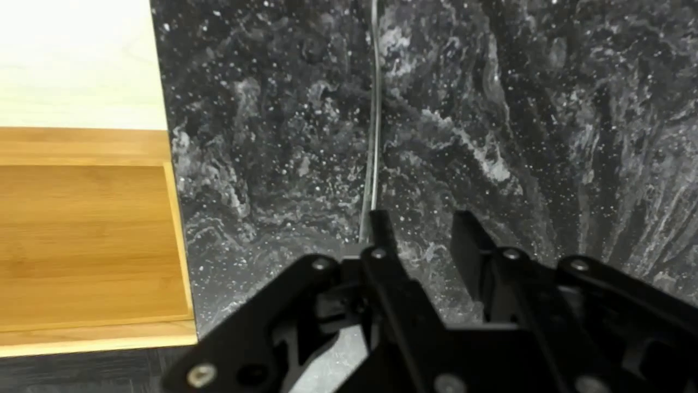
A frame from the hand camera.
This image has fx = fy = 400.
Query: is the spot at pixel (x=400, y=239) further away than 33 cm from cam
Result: no
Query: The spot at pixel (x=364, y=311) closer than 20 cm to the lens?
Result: yes
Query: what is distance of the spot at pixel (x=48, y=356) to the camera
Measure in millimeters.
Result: 1343
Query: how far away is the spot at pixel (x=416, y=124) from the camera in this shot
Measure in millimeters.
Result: 208
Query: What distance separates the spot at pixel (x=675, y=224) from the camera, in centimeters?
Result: 27.1
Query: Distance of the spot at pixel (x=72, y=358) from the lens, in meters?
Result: 1.364
